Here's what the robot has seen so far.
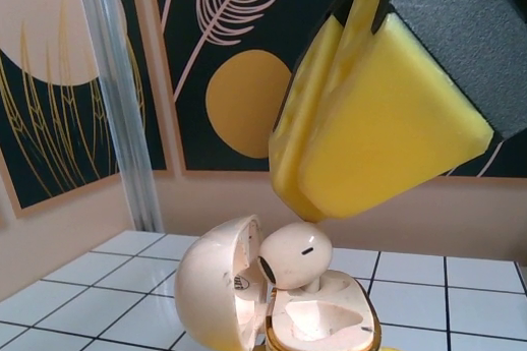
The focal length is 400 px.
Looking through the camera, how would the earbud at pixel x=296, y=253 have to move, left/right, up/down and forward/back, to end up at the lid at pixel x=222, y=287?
left: 1.5 centimeters, down: 0.6 centimeters, back: 1.1 centimeters
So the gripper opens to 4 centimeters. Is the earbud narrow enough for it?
yes
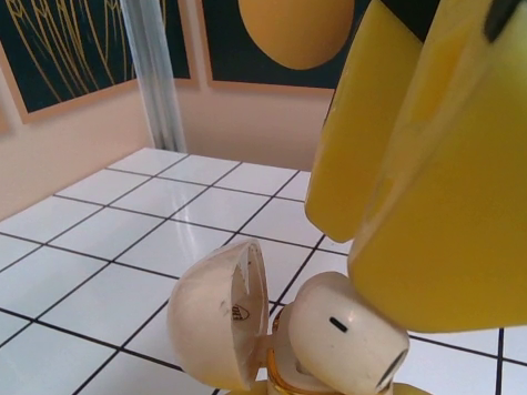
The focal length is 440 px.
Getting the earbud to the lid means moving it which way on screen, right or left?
left
